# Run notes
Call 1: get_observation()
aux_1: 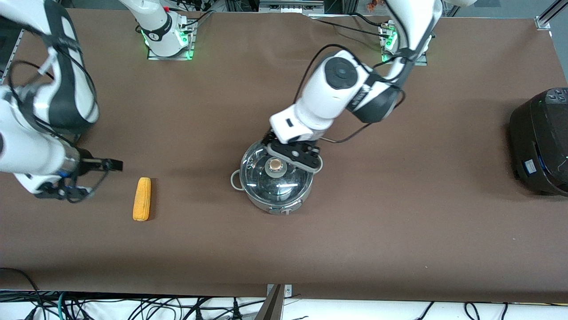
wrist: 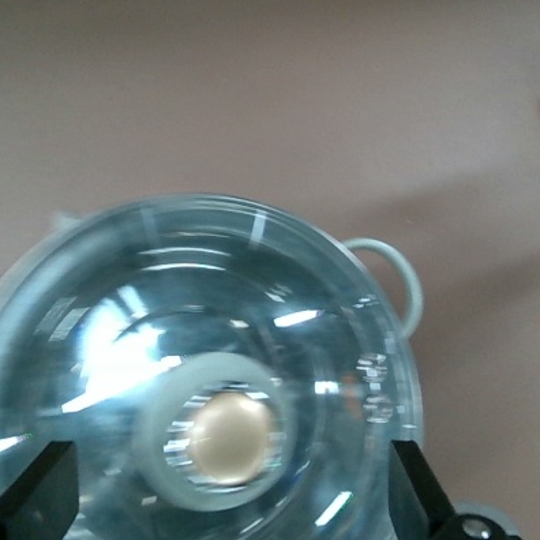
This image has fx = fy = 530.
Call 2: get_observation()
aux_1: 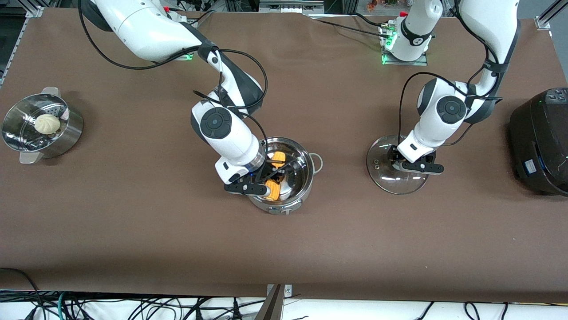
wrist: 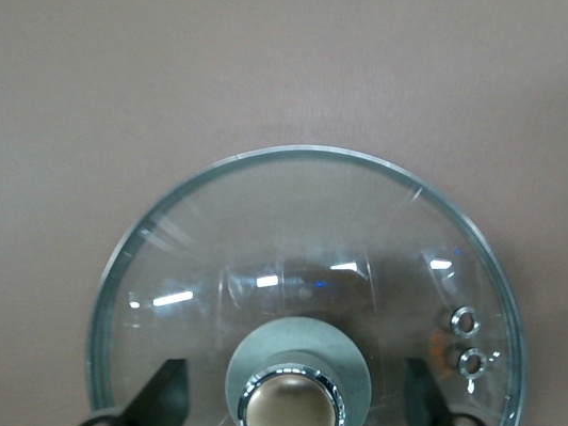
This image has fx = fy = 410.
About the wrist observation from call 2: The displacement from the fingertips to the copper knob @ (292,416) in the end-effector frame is 0.2 cm to the left, 2.0 cm down and 0.2 cm forward.
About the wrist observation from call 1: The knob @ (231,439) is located 4.4 cm from the end effector's fingertips.
